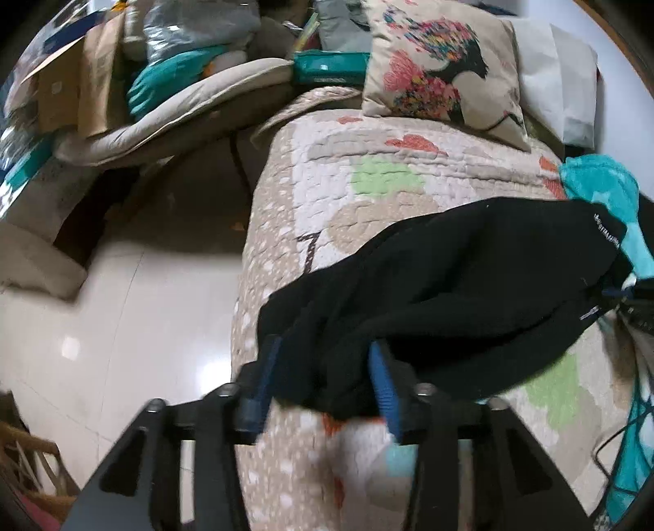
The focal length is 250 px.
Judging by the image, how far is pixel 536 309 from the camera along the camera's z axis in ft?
0.54

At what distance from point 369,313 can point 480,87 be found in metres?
0.48

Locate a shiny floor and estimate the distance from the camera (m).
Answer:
(123, 327), 0.526 m

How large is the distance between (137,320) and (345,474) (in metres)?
0.67

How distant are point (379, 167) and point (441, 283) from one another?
0.19m

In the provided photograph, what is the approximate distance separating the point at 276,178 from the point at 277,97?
238 millimetres

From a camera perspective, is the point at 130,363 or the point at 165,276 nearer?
the point at 130,363

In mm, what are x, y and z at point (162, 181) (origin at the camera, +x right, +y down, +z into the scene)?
(-732, -420, 896)

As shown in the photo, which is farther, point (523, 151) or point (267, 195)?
point (523, 151)

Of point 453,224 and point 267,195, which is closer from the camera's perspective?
point 453,224

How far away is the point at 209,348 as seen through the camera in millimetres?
519

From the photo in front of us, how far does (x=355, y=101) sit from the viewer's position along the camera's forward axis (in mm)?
423

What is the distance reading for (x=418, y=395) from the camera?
7.2cm

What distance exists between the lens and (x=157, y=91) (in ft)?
1.04

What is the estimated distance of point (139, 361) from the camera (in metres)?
0.48

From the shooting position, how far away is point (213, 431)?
0.06 meters

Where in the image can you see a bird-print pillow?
[446, 65]

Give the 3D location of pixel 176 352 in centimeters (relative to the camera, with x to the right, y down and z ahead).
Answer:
(-35.8, 18.5, 50.6)

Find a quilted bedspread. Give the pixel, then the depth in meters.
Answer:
(327, 172), 0.294 meters

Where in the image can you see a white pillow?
(560,74)

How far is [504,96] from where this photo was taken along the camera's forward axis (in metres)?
0.30
